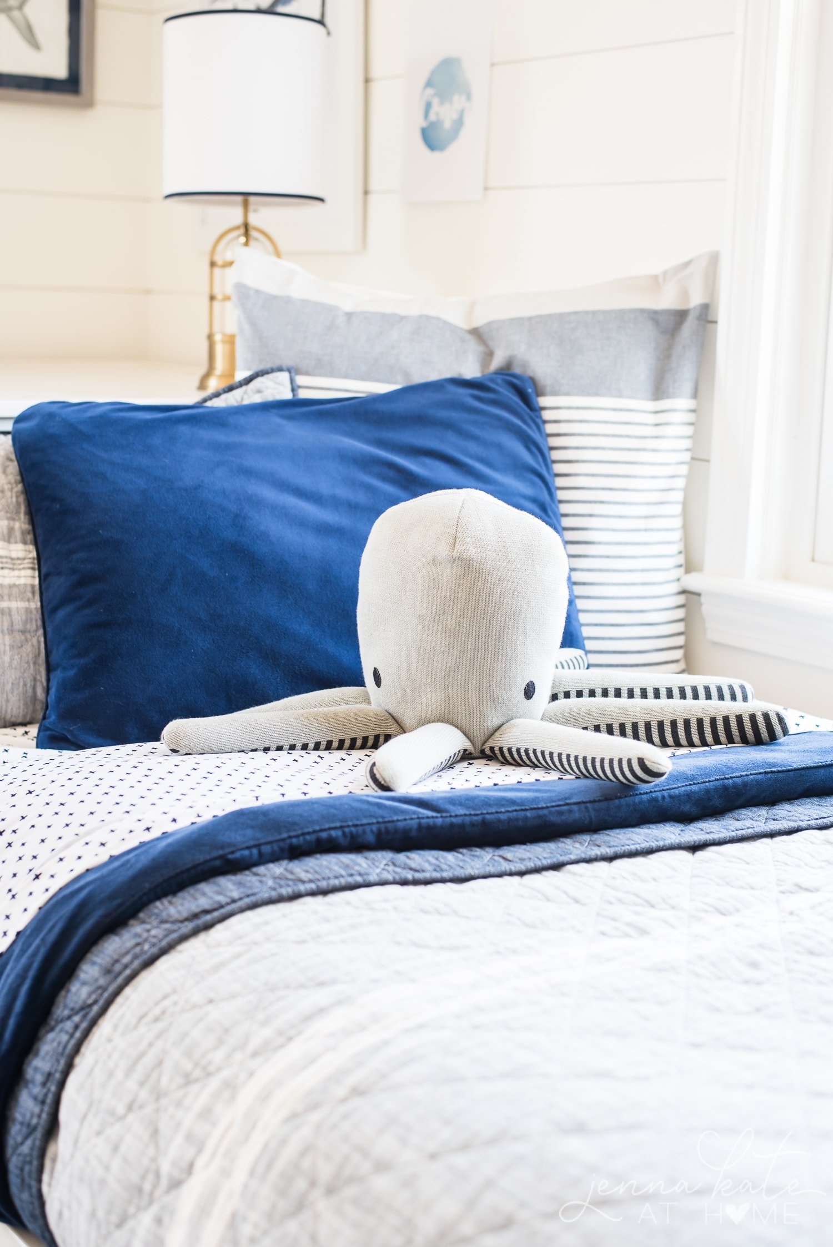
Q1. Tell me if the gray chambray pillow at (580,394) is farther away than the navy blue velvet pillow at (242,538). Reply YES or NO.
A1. YES.

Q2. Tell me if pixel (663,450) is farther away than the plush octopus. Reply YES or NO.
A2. YES.

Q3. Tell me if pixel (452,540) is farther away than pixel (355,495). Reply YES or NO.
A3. NO.

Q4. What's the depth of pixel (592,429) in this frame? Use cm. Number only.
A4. 247

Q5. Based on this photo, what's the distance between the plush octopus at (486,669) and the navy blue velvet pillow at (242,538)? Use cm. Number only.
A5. 40

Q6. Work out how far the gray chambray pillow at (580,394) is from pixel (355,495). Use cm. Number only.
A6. 44

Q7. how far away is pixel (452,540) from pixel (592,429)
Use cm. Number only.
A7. 71

